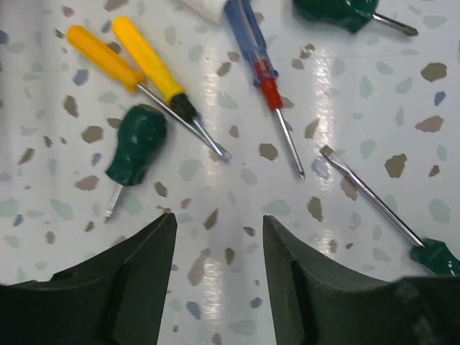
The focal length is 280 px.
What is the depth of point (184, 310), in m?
0.220
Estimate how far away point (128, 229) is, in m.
0.226
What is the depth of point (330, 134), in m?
0.217
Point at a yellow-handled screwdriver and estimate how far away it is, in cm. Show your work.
Position in the image: (138, 47)
Opposite edges: (117, 19), (223, 160)
Size in the image = √((223 - 117)² + (160 - 19)²) = 176 px
True size ≈ 13.7 cm
Depth = focal length × true size / size in the image = 280 × 13.7 / 176 = 21.8 cm
